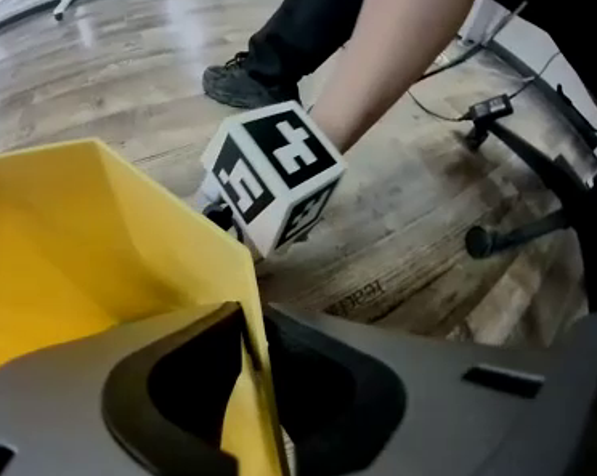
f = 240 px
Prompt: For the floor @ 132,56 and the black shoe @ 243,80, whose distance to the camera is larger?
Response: the floor

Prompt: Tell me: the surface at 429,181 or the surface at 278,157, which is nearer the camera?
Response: the surface at 278,157

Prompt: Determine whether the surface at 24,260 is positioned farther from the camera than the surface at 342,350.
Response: yes

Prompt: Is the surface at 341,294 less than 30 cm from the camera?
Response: no

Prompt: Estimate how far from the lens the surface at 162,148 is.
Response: 41.6 cm

